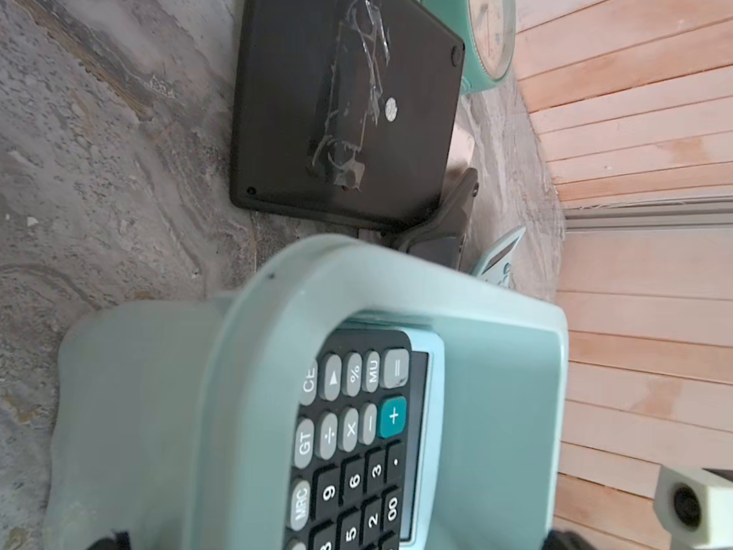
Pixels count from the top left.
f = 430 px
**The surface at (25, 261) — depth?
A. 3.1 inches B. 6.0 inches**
B

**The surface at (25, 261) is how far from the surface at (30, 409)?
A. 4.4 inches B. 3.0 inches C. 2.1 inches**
C

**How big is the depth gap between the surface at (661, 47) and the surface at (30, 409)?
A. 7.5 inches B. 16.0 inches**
B

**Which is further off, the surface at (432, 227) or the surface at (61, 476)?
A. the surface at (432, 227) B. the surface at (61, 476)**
A

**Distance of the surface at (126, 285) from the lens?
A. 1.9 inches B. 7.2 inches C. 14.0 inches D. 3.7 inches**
B

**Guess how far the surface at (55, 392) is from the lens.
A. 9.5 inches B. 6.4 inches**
B

